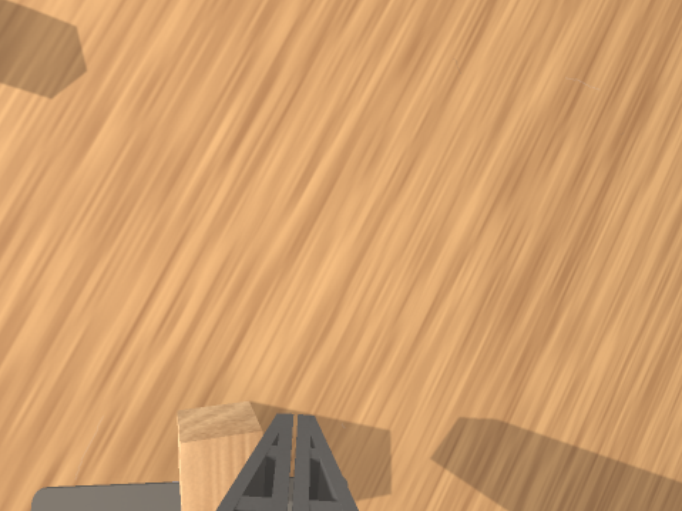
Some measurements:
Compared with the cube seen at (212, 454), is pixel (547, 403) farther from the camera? Yes
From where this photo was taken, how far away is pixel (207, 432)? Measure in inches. 5.0 inches
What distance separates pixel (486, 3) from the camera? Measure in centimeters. 16.0 centimeters
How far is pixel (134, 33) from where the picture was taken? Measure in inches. 5.0 inches
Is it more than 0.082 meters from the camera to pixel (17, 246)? Yes
